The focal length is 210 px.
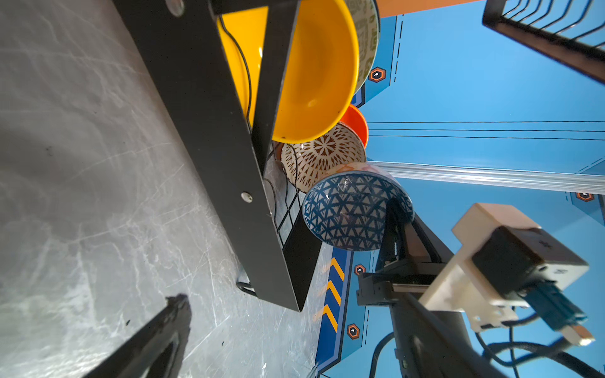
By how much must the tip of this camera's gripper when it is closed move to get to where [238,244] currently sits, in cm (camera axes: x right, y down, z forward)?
(-4.8, -0.3, 9.0)

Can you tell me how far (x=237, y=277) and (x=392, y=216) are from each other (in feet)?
0.617

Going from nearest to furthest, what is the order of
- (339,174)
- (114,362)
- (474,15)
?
(114,362) → (339,174) → (474,15)

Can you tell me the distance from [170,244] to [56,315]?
0.063 metres

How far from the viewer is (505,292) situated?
116mm

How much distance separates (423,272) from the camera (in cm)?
18.0

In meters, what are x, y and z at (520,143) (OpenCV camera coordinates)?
(0.688, -0.119, 0.646)

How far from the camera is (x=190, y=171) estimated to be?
6.63 inches

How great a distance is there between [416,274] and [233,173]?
0.556 ft

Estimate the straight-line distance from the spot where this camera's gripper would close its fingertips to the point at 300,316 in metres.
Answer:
0.466

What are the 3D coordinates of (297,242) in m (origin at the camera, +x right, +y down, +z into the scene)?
(0.003, 0.075, 0.299)

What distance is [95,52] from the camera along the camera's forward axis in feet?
0.355

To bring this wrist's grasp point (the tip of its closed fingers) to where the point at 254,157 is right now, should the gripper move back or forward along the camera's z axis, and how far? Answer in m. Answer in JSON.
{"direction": "forward", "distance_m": 0.024}

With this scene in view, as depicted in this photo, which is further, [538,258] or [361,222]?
[361,222]

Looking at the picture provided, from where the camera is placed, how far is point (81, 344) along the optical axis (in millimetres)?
114

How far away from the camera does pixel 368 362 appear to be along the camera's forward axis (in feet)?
2.352

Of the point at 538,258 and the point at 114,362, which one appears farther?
the point at 538,258

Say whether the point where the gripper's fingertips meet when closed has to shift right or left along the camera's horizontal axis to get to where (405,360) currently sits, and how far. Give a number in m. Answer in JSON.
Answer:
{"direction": "right", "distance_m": 0.047}

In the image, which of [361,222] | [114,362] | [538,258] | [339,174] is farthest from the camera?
[361,222]

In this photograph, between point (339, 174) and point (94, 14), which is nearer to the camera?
point (94, 14)

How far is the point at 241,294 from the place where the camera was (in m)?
0.254

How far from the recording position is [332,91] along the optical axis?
167 millimetres

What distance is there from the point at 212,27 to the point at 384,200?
0.226 metres

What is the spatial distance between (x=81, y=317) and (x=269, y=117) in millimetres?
142

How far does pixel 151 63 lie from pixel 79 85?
1.40 inches

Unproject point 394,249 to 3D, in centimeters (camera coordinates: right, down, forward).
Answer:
(10.8, 6.5, 22.8)

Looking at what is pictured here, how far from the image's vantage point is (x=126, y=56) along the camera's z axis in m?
0.121
